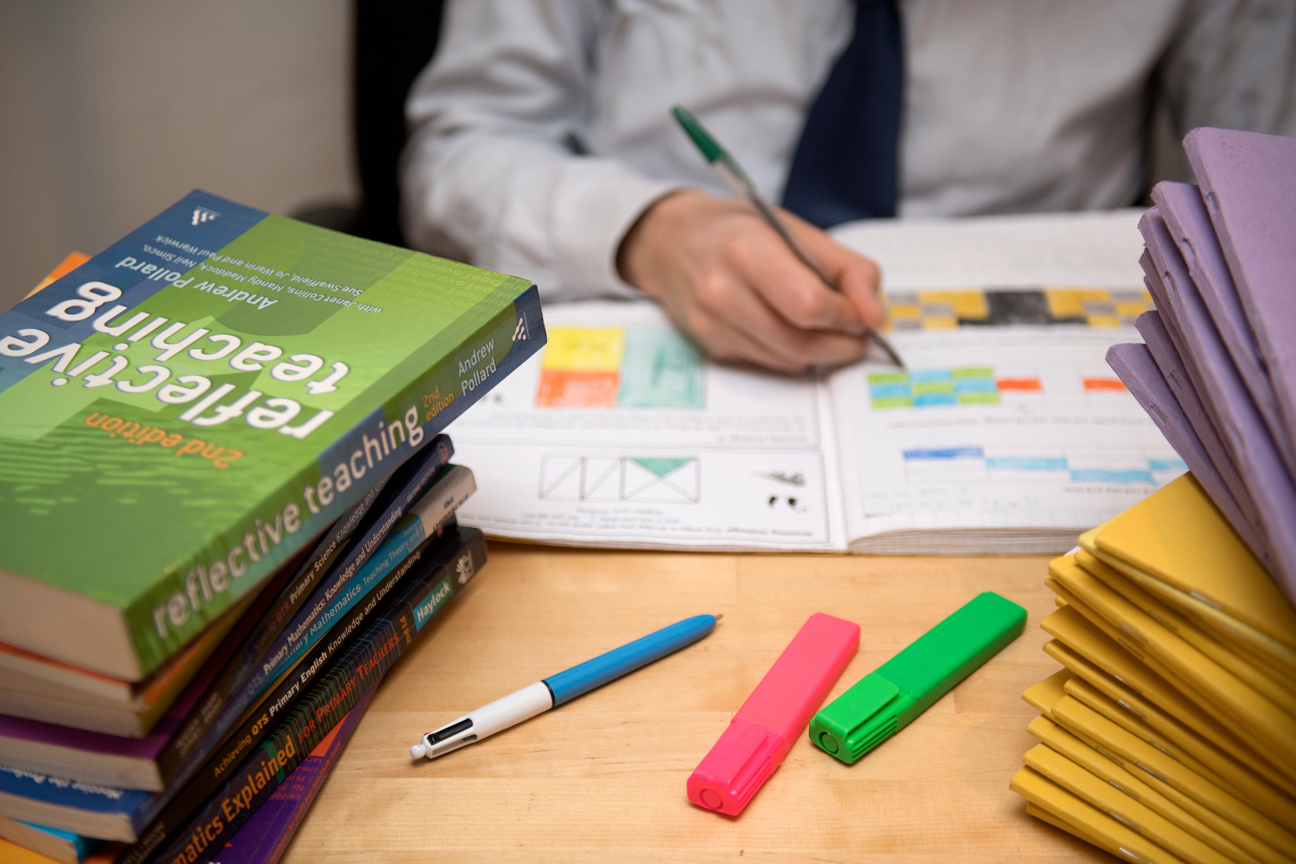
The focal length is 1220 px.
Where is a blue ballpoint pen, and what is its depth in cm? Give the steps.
Location: (563, 688)
Endpoints: (410, 753), (721, 616)
Apparent size = sqrt((721 - 410)^2 + (753 - 616)^2) = 340 px
Real size ≈ 12.3 cm
Depth = focal length * real size / apparent size = 1220 * 12.3 / 340 = 44.1 cm
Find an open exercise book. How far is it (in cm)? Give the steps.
Location: (848, 429)
Endpoints: (475, 470), (1112, 372)
Apparent size = sqrt((1112 - 475)^2 + (470 - 372)^2) = 644 px
Real size ≈ 29.6 cm
Depth = focal length * real size / apparent size = 1220 * 29.6 / 644 = 56.1 cm
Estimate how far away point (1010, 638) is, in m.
0.46
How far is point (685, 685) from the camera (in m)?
0.45
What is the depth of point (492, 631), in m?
0.48
